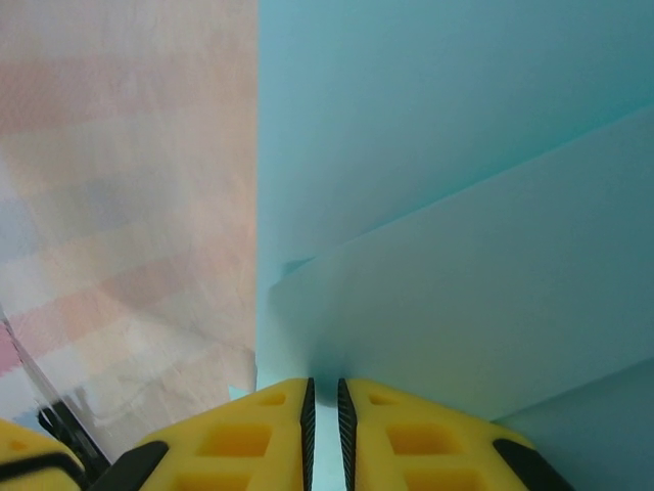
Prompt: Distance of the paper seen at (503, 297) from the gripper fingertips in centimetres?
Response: 5.0

